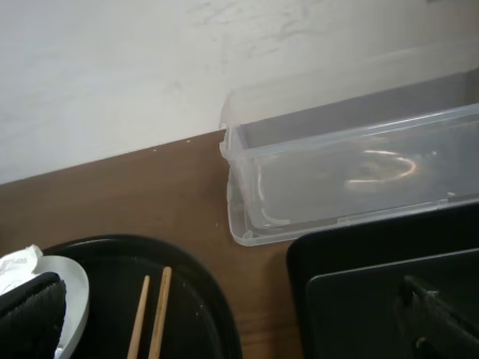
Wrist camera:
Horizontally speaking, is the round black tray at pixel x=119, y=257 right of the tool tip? no
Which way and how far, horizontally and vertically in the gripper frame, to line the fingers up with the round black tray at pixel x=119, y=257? Move the gripper 4.7 in to the left and 7.1 in down.
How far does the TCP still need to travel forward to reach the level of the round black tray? I'd say 9.1 in.
